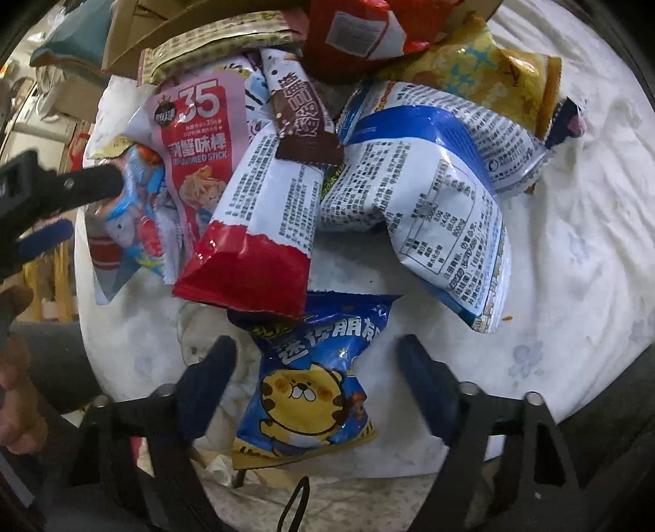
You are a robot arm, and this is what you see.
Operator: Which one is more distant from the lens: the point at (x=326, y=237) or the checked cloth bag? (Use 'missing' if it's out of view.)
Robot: missing
Operator: Point to the brown bar. (Use 'missing' if it's out of view.)
Robot: (x=303, y=119)
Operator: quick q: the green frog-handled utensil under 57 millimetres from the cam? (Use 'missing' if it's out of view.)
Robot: missing
Operator: What's the z-distance of the red-ended white packet from the camera? In mm, please. A rough figure will do. Say it as you would aloud. (Use 'missing' if it's out of view.)
Robot: Seventy-eight millimetres
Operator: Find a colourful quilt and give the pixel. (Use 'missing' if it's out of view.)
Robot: missing
Operator: More than 200 millimetres between the camera and the yellow tiger? (Use 'missing' if it's out of view.)
Robot: No
